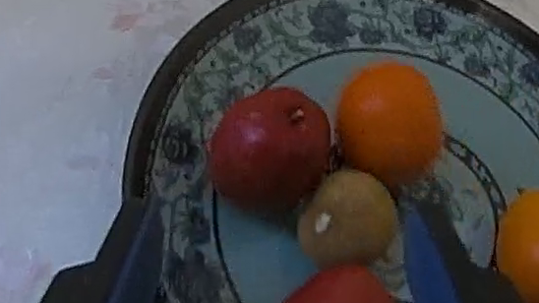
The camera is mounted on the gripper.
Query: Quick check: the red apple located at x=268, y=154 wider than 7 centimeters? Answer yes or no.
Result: No
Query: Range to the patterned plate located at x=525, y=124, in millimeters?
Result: 211 millimeters
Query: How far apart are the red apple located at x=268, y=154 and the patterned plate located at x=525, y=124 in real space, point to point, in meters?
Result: 0.111 meters
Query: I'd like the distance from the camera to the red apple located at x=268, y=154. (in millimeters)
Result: 150 millimeters
